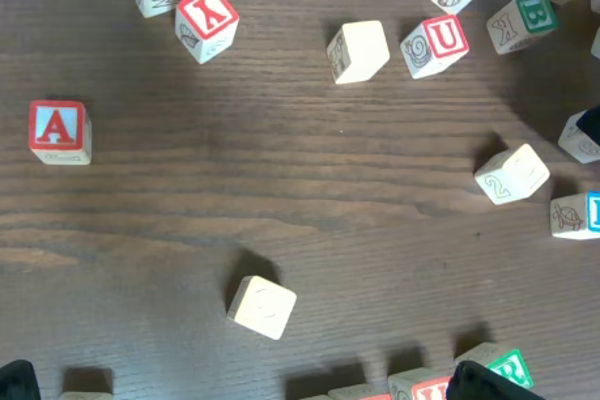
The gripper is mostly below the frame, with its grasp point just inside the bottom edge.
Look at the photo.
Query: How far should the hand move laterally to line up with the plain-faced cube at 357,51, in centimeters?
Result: 8.1 centimeters right or so.
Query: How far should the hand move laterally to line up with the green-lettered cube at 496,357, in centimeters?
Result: 17.3 centimeters right or so.
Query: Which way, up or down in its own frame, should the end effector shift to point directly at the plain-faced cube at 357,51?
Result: You'd move up.
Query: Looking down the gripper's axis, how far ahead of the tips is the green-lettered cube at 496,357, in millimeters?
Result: Something like 148 millimeters.
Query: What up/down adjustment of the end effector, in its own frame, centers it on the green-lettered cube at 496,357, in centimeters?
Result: It's 12.5 centimeters down in the gripper's frame.
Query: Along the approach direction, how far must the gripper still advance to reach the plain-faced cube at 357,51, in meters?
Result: About 0.242 meters.
